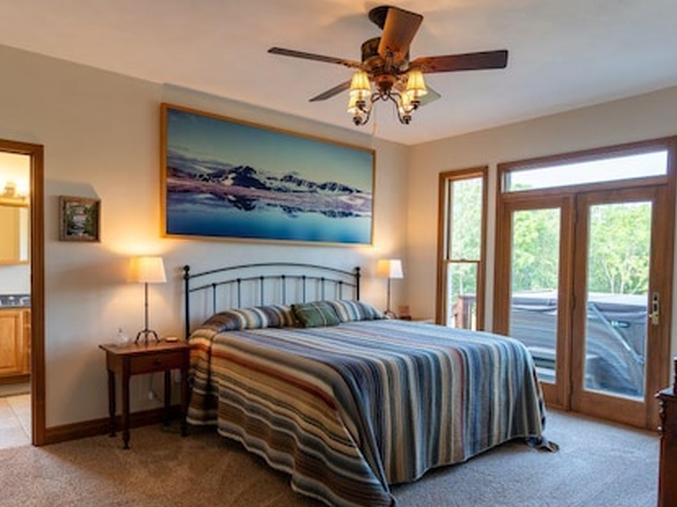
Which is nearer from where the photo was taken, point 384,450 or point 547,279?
point 384,450

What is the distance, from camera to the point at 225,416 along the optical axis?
142 inches

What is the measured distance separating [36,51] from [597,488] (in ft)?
15.5

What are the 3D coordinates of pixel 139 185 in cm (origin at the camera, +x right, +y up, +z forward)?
(-162, 55, 414)

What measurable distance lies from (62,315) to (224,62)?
2.21 m

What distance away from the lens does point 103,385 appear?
12.9 ft

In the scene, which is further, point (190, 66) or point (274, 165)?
point (274, 165)

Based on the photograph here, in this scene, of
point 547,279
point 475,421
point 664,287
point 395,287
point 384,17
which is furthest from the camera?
point 395,287

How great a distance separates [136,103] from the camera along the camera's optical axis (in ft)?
13.5

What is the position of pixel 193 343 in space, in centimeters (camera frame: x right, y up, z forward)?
(-118, -74, 406)

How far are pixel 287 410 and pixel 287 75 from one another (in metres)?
2.50

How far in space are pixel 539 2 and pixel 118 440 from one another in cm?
402

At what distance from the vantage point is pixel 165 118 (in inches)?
167

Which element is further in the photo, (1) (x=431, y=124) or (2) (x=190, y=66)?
(1) (x=431, y=124)

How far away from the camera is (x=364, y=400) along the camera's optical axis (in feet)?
9.11

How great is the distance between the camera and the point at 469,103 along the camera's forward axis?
450 centimetres

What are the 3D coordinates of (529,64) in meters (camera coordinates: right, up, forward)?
(1.35, 1.33, 3.62)

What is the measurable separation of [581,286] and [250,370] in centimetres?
308

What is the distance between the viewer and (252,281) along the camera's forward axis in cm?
480

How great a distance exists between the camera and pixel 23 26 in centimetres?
325

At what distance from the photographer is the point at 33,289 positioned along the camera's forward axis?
143 inches

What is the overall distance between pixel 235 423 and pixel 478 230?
10.8 ft

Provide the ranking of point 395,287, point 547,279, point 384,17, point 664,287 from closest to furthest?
point 384,17
point 664,287
point 547,279
point 395,287
